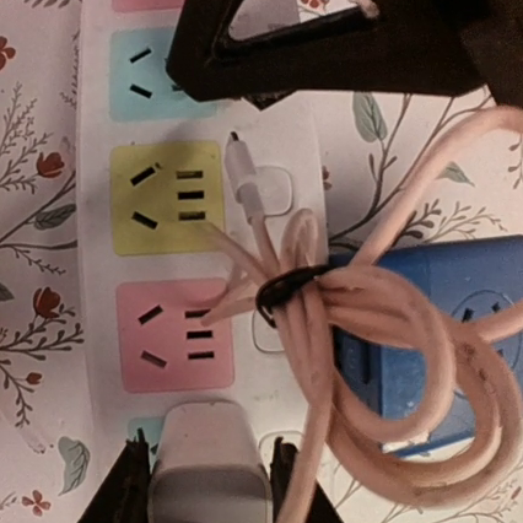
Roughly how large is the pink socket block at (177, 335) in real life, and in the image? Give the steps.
Real size ~ 3.3 cm
Edge pixels: (119, 339), (230, 332)
Size in the image = sqrt((230 - 119)**2 + (339 - 332)**2) = 111 px
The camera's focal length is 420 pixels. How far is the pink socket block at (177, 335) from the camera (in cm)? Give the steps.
Depth = focal length * real size / size in the image = 420 * 3.3 / 111 = 12.5 cm
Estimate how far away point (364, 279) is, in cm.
8.0
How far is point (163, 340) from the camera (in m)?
0.121
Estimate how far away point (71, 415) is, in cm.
14.8
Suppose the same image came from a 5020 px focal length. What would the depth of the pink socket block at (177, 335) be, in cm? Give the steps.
Depth = focal length * real size / size in the image = 5020 * 3.3 / 111 = 149.2 cm
